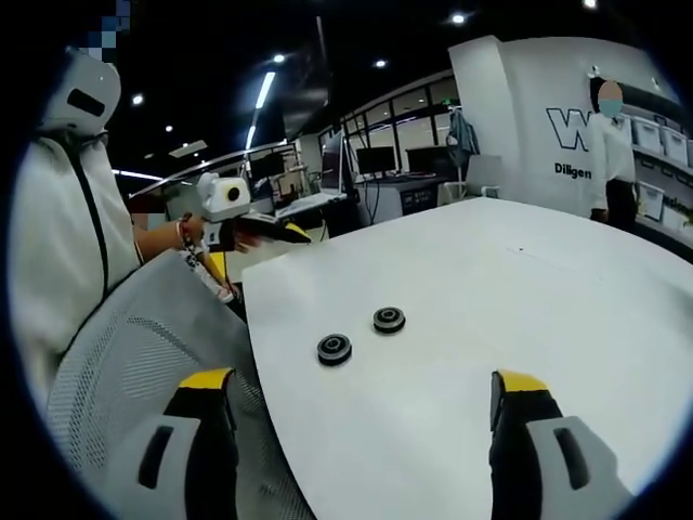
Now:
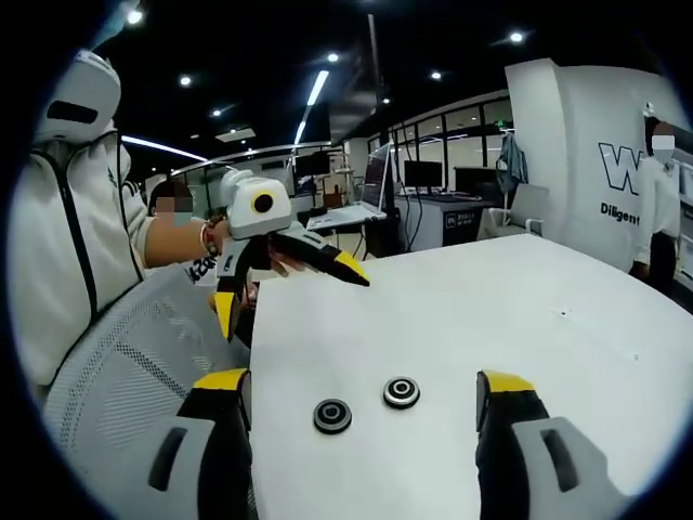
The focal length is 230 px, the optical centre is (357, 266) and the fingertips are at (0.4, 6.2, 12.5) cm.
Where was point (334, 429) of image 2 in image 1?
[337, 358]
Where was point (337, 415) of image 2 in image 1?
[338, 345]
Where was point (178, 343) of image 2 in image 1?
[184, 312]
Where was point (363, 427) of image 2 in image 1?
[361, 353]
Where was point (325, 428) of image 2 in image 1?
[328, 358]
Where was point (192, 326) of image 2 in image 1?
[193, 298]
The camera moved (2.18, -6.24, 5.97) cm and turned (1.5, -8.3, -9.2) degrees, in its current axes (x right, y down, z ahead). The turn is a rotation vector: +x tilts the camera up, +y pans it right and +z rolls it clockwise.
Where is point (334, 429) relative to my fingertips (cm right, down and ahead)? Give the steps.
In image 1: (337, 358)
Lens distortion: too large to triangulate
Depth ≈ 19.7 cm
Right of the camera ≈ -2.4 cm
Down from the camera ≈ 17.3 cm
From the fingertips = (right, down, depth) - fingertips = (-2.4, 17.3, 19.7) - (0.4, 6.2, 12.5) = (-2.8, 11.1, 7.2) cm
Would closing now pinch that exact spot? no
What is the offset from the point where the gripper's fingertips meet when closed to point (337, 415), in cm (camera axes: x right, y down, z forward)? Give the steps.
In image 1: (338, 345)
Lens distortion: too large to triangulate
Depth ≈ 21.1 cm
Right of the camera ≈ -2.2 cm
Down from the camera ≈ 16.2 cm
From the fingertips = (right, down, depth) - fingertips = (-2.2, 16.2, 21.1) - (0.4, 6.2, 12.5) = (-2.6, 10.0, 8.6) cm
Would closing now pinch that exact spot? no
